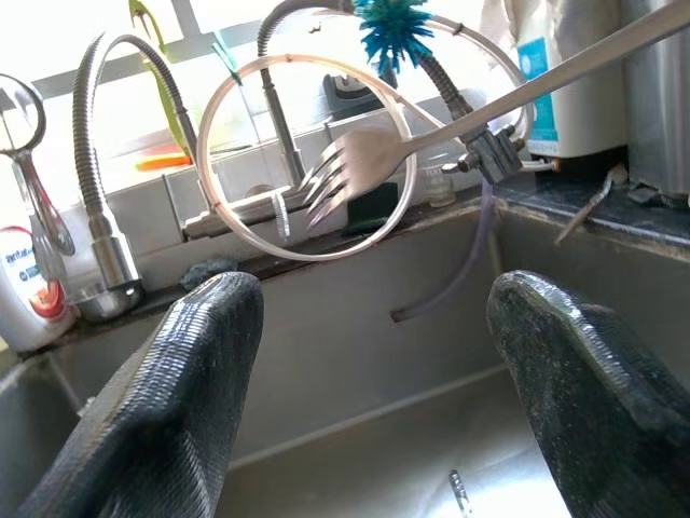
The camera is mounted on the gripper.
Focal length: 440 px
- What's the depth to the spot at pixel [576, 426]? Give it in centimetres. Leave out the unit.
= 6.8
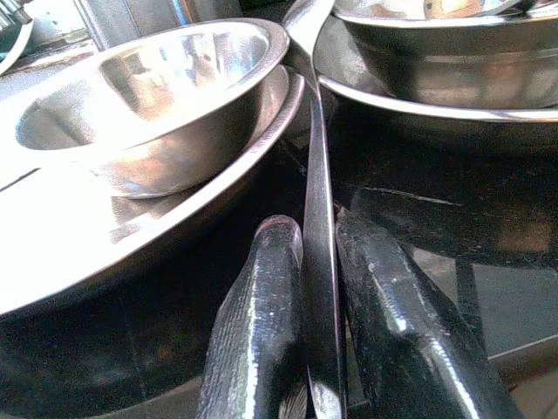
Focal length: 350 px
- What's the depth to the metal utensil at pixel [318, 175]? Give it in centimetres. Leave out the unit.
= 10.4
